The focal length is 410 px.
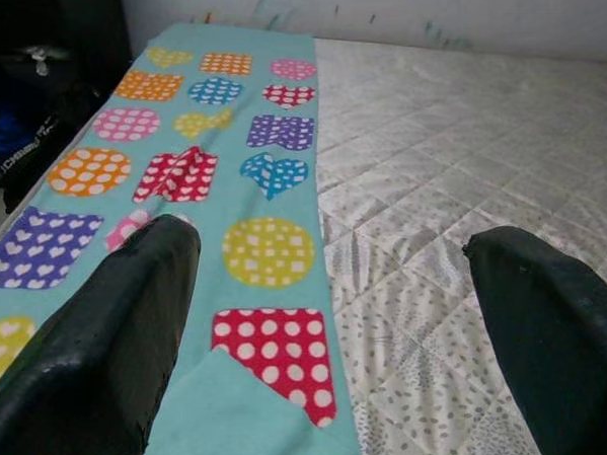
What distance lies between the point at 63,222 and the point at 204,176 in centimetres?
22.6

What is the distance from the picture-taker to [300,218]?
0.65 metres

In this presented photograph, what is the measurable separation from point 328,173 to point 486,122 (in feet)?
1.52

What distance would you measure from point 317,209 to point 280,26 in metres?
0.93

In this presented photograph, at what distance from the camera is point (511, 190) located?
0.76 meters

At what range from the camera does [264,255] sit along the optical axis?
0.58m

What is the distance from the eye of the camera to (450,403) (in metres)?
0.45

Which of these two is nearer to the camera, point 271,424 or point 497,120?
point 271,424

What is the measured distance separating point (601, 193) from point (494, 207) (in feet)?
0.79

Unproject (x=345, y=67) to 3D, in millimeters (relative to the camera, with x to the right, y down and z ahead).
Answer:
(118, -452, 1162)

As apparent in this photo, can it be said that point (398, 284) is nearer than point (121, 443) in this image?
No

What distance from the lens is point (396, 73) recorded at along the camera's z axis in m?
1.16

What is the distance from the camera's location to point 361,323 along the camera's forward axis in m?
0.52

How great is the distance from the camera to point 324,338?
1.616ft

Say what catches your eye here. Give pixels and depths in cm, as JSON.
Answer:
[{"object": "blanket", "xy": [261, 255], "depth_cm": 58.5}]

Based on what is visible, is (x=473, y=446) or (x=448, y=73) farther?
(x=448, y=73)

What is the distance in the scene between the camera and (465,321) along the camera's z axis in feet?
1.74

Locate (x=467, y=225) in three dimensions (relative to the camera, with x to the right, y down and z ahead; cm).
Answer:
(26.8, -0.3, 67.6)
